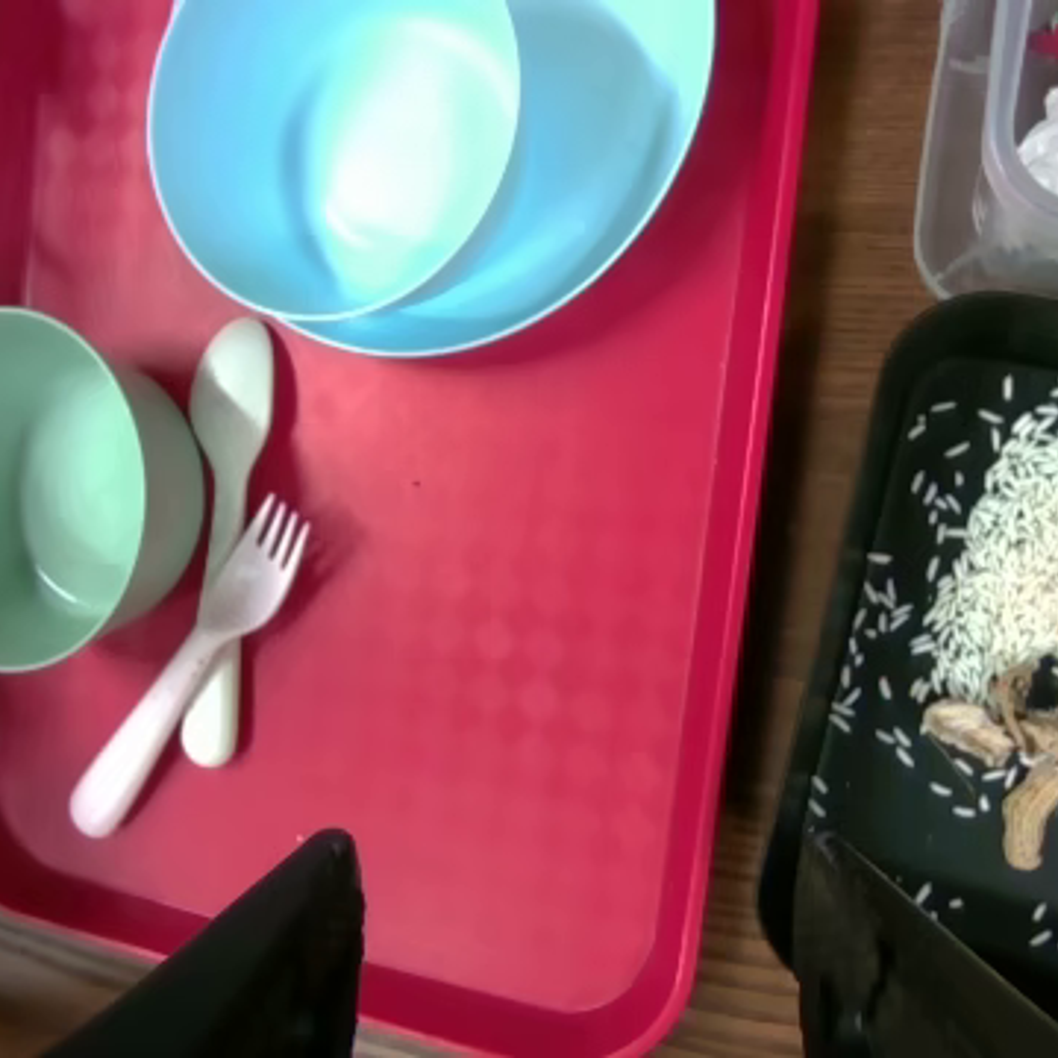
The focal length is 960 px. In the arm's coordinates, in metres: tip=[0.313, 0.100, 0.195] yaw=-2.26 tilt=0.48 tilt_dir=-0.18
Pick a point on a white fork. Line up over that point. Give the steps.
White fork: pixel (248, 589)
Going straight down, the gripper lands at: (737, 637)
Offset right in the image ≈ -0.167 m
Offset up in the image ≈ 0.009 m
Image right, in the arm's axes = (cos(yaw), sin(yaw)) = (cos(-2.26), sin(-2.26)) = (-0.636, -0.772)
Image up, in the arm's axes = (-sin(yaw), cos(yaw)) = (0.772, -0.636)
Move = offset right × image right + offset up × image up = -0.167 × (-0.636, -0.772) + 0.009 × (0.772, -0.636) = (0.113, 0.123) m
New position = tip + move = (0.313, 0.100) + (0.113, 0.123) = (0.426, 0.223) m
Length of the move = √(0.113² + 0.123²) = 0.167 m
Lined up already (within 0.02 m)? 0.167 ≥ 0.02, so no
